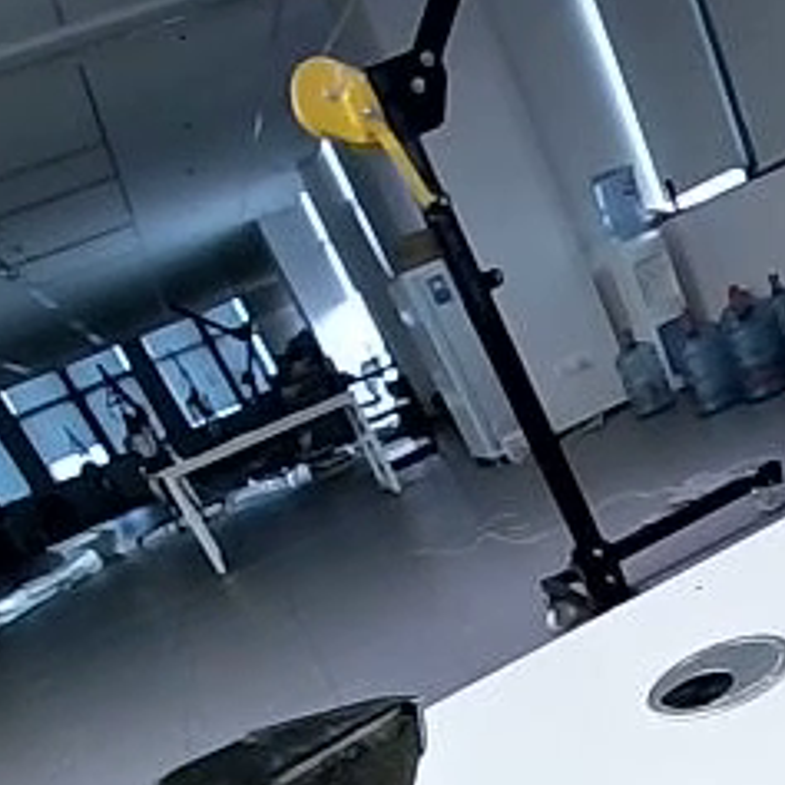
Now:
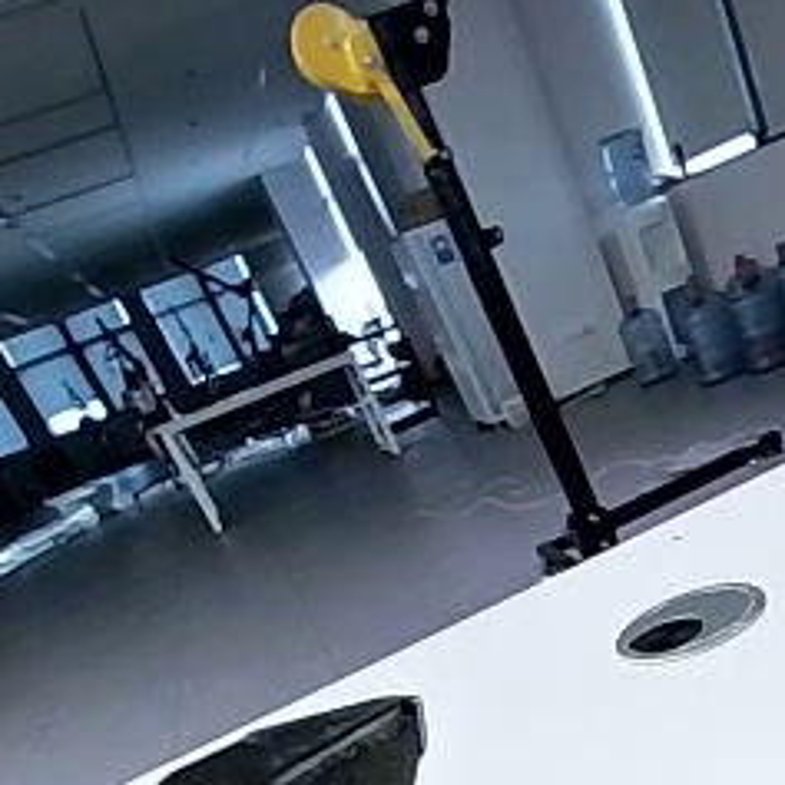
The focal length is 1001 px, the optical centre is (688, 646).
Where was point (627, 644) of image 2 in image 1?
[658, 698]
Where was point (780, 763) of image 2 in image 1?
out of view
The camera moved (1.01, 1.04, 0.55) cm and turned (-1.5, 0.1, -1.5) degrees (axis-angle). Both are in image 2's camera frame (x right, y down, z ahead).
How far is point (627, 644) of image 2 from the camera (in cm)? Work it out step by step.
Same point in image 1: (658, 698)
Lens distortion: small
Corrected for the turn = (658, 698) rotated by (1.5, -0.1, 1.5) degrees = (655, 671)
Disparity in x = 655 - 627 = 28 px
Pixels from centre = 655 - 688 = -33 px
Depth = (focal length * move right - pixels from centre * move ahead) / disparity = (1001 * 1.01 - (-33) * 0.55) / 28 = (1011.01 - (-18.15)) / 28 = 1029.16 / 28 = 36.8 cm
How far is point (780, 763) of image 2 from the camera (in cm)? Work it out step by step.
Same point in image 1: out of view, so can't triangulate
Depth ≈ 26.8 cm
